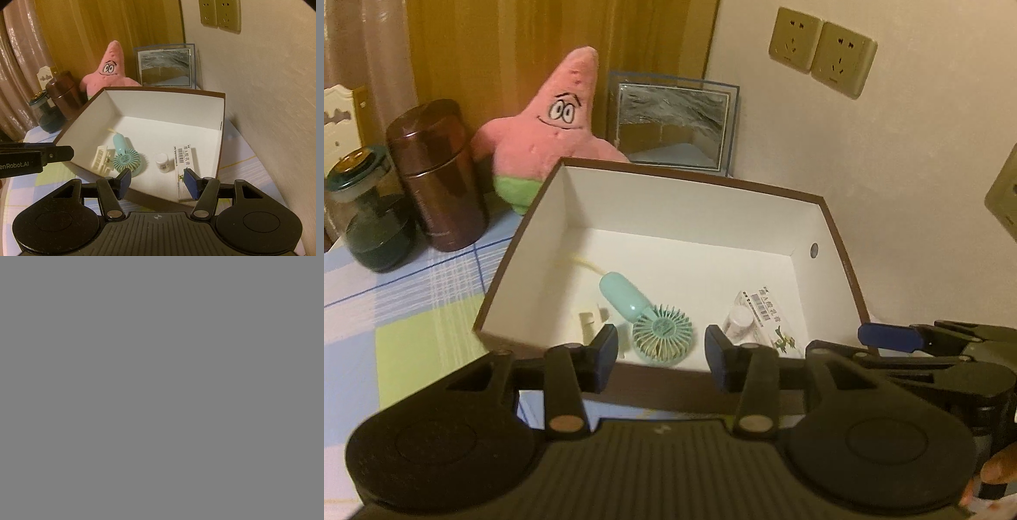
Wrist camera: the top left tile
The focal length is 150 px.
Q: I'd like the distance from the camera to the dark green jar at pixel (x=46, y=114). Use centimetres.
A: 45.4
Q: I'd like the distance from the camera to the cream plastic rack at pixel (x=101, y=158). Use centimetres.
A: 34.0
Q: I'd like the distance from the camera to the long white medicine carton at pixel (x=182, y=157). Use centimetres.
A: 30.5
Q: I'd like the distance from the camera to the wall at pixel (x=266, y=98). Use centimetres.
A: 22.5
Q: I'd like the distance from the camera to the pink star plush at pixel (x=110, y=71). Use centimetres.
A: 42.8
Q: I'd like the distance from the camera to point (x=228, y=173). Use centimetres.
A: 28.8
